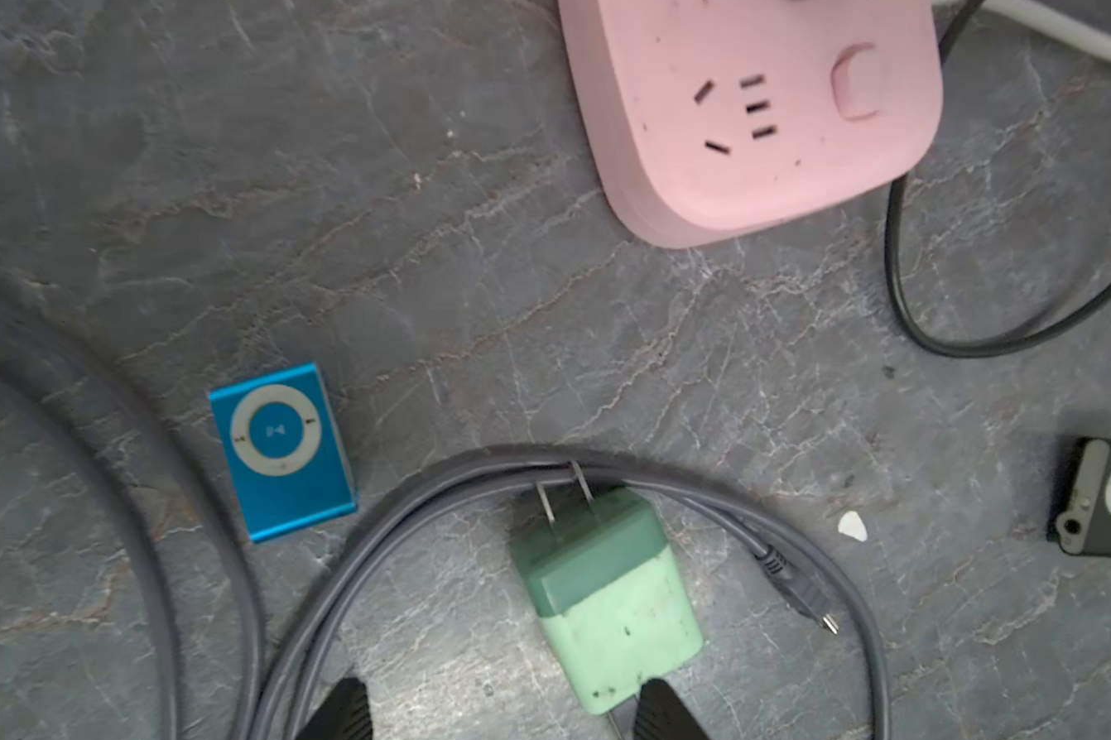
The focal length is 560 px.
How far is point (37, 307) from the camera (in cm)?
14.4
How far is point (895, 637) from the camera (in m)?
0.199
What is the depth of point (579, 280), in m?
0.171
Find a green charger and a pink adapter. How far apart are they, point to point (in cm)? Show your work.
Green charger: pixel (594, 560), depth: about 14.7 cm
Pink adapter: pixel (760, 102), depth: about 14.7 cm
Difference across the image: about 12.2 cm
Depth difference = 14.7 - 14.7 = 0.0 cm
Straight-line distance = sqrt(difference across the image^2 + depth difference^2) = sqrt(12.2^2 + 0.0^2) = 12.2 cm
